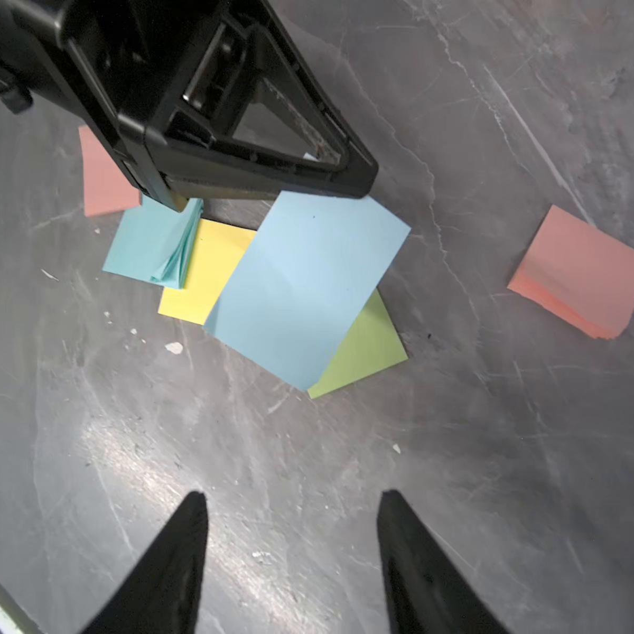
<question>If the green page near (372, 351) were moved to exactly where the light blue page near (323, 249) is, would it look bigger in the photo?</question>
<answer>Yes</answer>
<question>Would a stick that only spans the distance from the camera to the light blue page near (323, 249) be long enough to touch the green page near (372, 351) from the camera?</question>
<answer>No</answer>
